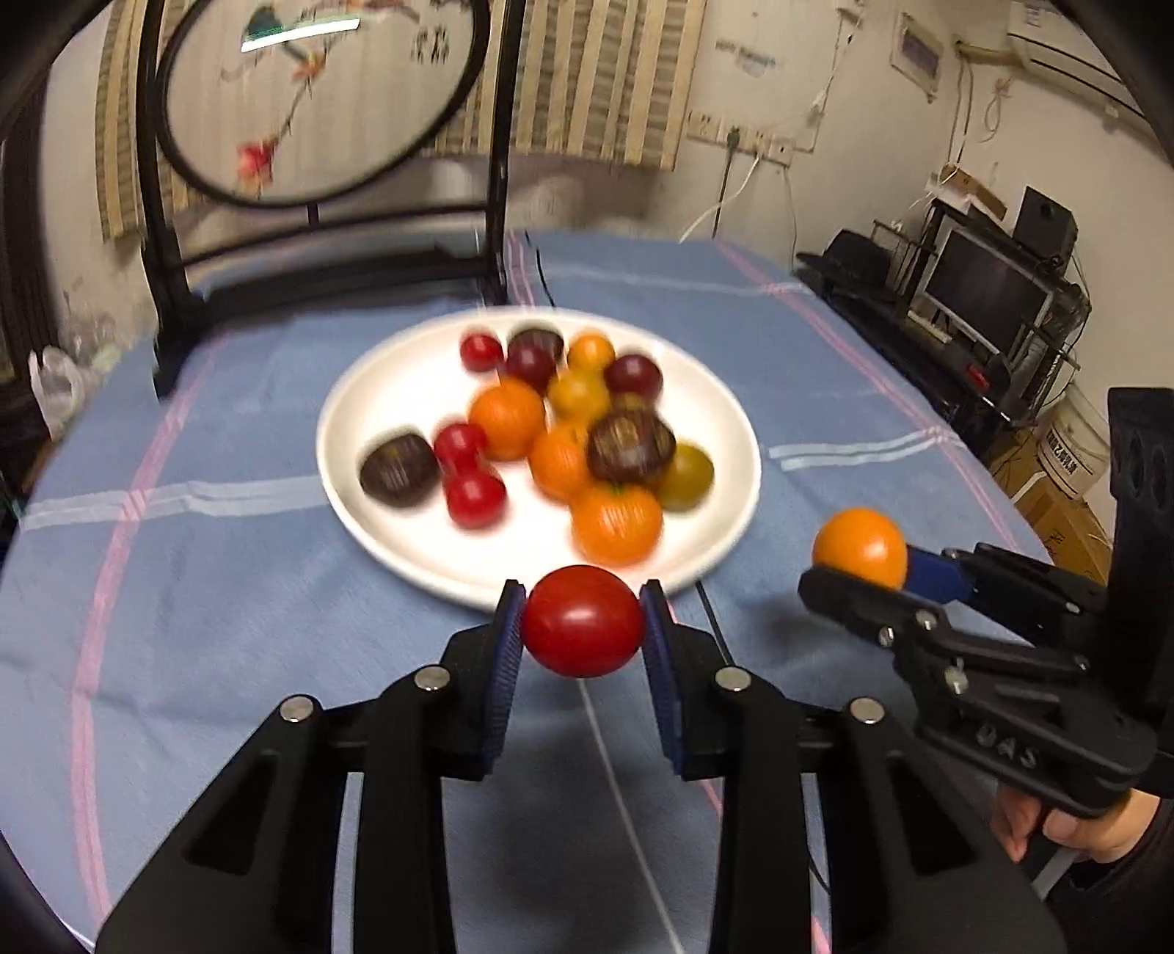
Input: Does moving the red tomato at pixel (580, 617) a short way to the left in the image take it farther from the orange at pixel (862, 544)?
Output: yes
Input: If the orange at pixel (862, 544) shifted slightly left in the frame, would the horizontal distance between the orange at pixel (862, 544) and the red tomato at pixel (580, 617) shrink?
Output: yes
